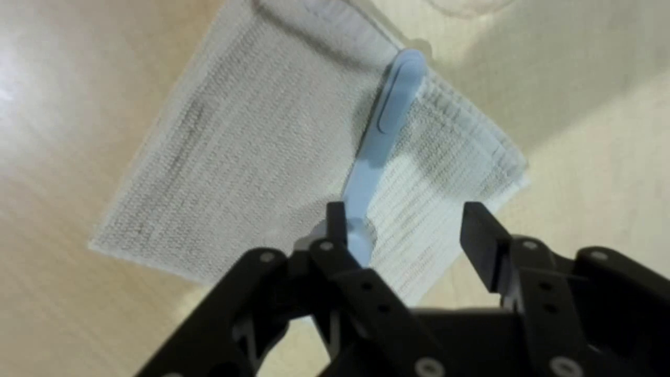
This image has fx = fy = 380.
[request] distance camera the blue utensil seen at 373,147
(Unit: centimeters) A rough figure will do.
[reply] Around 23 centimeters
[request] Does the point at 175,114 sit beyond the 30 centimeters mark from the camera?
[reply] No
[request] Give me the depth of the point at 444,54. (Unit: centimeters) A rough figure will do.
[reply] Around 23 centimeters
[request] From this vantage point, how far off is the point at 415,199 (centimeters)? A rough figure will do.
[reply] Around 26 centimeters
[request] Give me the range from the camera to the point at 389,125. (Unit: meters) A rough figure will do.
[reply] Around 0.23 meters
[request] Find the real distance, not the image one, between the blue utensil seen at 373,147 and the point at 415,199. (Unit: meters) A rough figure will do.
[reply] Around 0.05 meters
